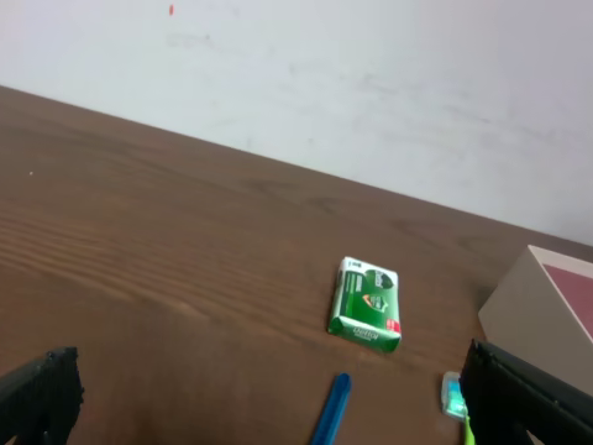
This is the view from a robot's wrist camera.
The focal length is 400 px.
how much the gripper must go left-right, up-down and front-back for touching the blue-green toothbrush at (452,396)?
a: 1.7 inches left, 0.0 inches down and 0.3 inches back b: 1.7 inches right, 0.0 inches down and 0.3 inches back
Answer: b
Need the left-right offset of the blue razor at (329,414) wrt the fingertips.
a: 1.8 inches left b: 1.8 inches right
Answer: b
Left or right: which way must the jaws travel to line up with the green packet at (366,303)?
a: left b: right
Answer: b
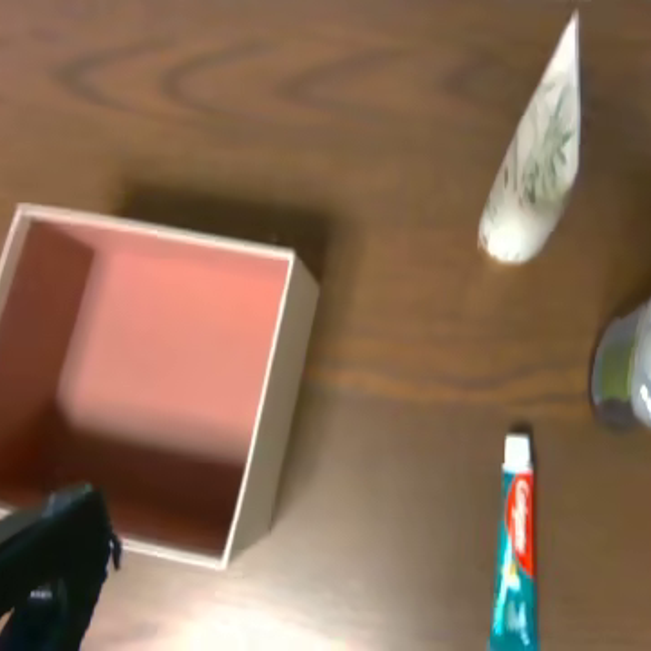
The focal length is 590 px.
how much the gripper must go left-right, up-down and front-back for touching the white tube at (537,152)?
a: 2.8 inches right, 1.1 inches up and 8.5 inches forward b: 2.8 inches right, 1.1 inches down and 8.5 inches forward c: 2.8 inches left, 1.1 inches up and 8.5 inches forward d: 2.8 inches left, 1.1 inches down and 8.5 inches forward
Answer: a
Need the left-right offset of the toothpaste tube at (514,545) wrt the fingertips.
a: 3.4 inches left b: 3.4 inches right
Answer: b
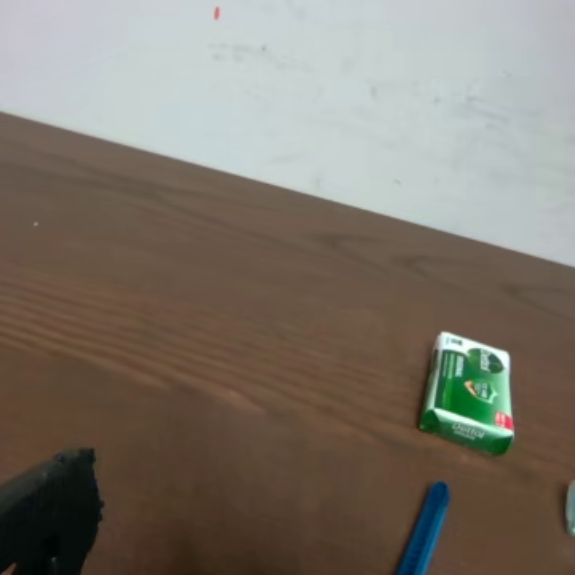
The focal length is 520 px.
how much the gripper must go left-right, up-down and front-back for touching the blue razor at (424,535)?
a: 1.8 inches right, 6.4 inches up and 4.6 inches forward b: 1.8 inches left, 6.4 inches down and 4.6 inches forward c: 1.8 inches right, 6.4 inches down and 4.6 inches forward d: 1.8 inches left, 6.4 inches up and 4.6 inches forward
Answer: c
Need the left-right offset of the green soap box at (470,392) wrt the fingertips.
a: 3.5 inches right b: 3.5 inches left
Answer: a
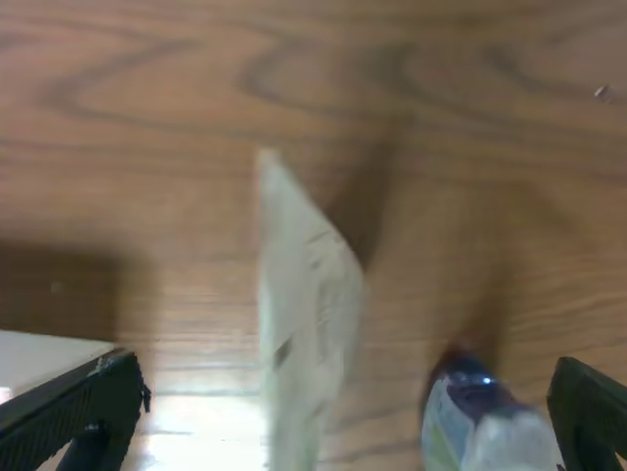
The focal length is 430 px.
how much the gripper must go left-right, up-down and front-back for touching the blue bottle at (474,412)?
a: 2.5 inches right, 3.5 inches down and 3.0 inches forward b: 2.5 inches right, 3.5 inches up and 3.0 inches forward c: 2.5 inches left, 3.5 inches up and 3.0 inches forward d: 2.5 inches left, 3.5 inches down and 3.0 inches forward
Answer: a
